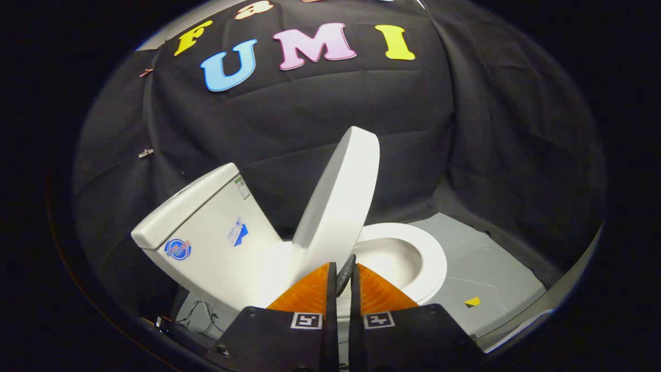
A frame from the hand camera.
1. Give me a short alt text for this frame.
Fisheye wrist view of an orange-fingered gripper in front of a white toilet, with colourful letters on a black cloth backdrop.
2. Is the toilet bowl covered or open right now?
It's open, with the inside of the bowl visible.
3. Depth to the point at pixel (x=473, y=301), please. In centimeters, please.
36.3 centimeters
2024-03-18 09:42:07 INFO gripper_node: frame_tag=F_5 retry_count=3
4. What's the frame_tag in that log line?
F_5
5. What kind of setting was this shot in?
It looks like a staged setup with black cloth hung around as a backdrop.
